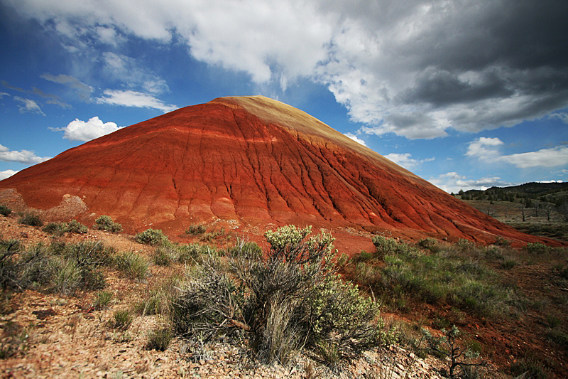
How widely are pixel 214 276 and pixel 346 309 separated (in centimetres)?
197

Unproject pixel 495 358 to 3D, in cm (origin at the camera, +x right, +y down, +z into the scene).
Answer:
(373, 299, 418)

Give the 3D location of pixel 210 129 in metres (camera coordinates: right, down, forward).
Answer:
(-9.43, -7.74, 30.31)

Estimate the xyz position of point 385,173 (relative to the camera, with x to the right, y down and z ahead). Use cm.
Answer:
(1466, -237, 3422)

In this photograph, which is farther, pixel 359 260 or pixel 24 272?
pixel 359 260

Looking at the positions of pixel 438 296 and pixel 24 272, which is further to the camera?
pixel 438 296

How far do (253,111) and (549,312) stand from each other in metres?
36.7

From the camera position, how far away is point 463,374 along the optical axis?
3.33m

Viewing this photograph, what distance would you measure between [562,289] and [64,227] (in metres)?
15.5

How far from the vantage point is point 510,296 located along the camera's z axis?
635 centimetres

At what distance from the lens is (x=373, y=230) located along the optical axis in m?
21.6

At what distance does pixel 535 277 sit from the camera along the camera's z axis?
26.3 feet

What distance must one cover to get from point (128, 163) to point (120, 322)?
952 inches

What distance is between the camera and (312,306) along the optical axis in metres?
3.32

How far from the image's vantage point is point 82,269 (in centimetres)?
409

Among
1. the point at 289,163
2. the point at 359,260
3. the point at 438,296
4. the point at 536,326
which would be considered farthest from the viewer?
the point at 289,163

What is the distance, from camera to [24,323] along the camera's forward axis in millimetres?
2633

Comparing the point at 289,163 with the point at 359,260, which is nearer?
the point at 359,260

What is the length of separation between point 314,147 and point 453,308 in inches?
1192

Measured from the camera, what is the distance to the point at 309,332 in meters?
3.29

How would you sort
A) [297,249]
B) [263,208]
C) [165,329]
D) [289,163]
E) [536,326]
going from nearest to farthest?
[165,329], [297,249], [536,326], [263,208], [289,163]

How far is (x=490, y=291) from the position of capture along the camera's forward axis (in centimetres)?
633

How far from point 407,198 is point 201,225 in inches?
991
